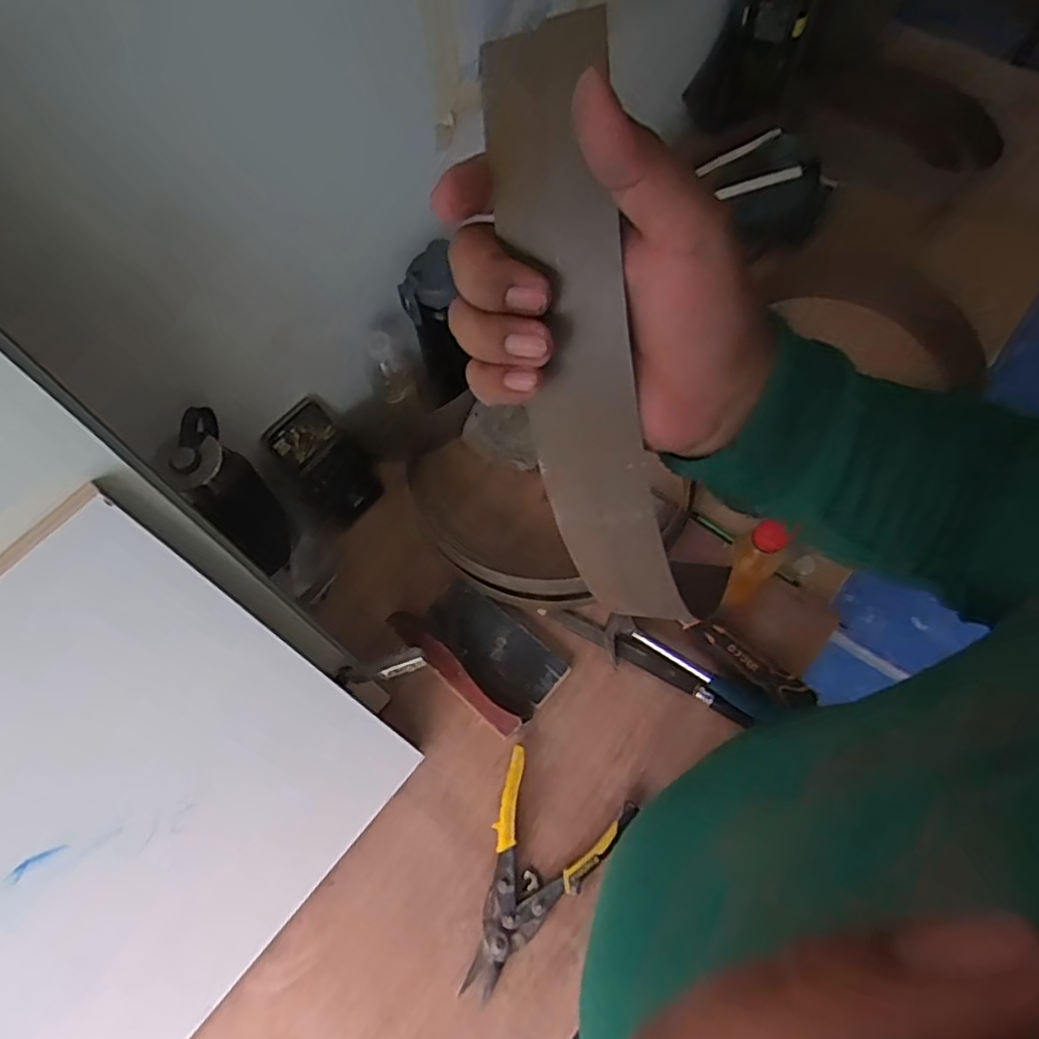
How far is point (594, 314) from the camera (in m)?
0.263
